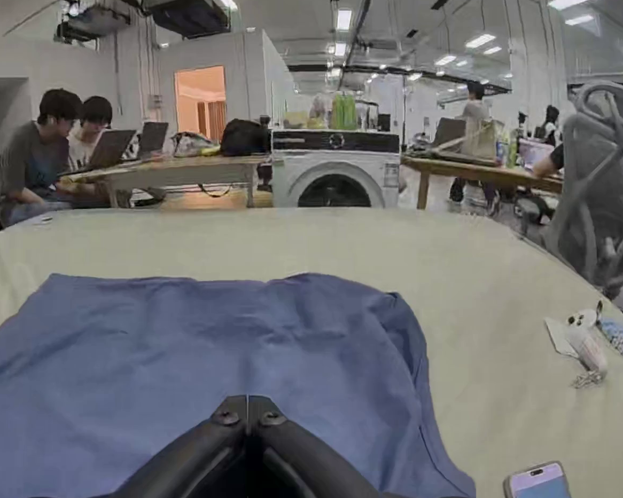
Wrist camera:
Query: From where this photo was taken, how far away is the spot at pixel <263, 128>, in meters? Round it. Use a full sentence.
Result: Looking through the camera, the spot at pixel <263, 128> is about 1.28 meters away.
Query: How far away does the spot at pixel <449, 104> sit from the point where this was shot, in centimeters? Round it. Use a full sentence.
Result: From the viewpoint of this photo, the spot at pixel <449, 104> is 759 centimeters away.
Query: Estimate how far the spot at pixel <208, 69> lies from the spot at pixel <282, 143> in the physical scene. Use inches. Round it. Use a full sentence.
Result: A string stretched from the spot at pixel <282, 143> to the spot at pixel <208, 69> would measure 216 inches.
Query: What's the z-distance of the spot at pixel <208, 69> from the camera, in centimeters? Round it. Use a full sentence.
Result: The spot at pixel <208, 69> lies at roughly 531 centimeters from the camera.
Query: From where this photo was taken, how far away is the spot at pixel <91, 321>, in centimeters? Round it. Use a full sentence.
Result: From the lens, the spot at pixel <91, 321> is about 35 centimeters away.
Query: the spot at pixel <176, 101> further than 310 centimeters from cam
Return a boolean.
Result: true
